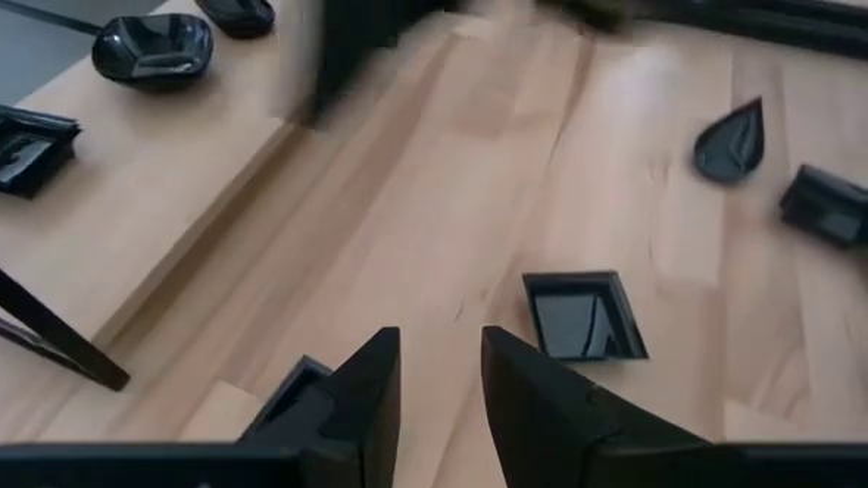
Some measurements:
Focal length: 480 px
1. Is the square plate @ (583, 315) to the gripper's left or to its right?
right
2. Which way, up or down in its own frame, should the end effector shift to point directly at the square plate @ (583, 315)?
Down
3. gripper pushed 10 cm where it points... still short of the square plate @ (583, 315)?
Yes
